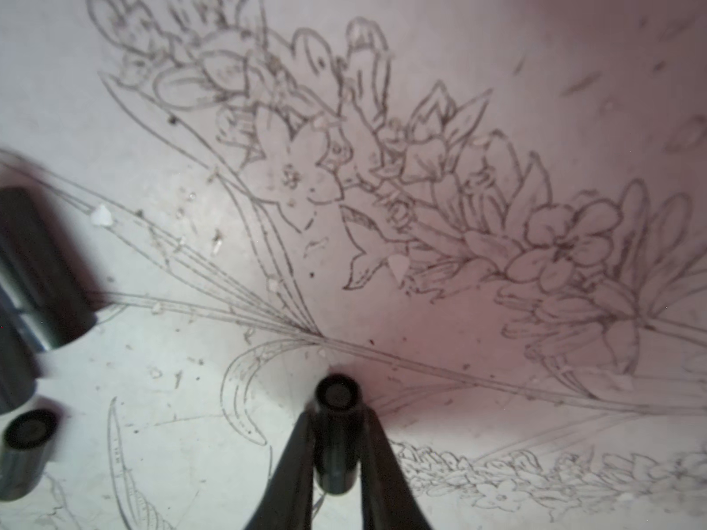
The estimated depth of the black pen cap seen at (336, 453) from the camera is 0.087 metres.
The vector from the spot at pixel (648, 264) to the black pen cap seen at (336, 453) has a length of 0.089 metres.
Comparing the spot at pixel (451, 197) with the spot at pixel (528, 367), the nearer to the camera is the spot at pixel (451, 197).
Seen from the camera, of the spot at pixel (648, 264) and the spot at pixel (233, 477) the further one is the spot at pixel (233, 477).
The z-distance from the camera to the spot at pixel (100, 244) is 0.068 metres.
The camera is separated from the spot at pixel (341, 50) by 0.051 metres.
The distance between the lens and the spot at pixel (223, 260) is 0.070 metres.
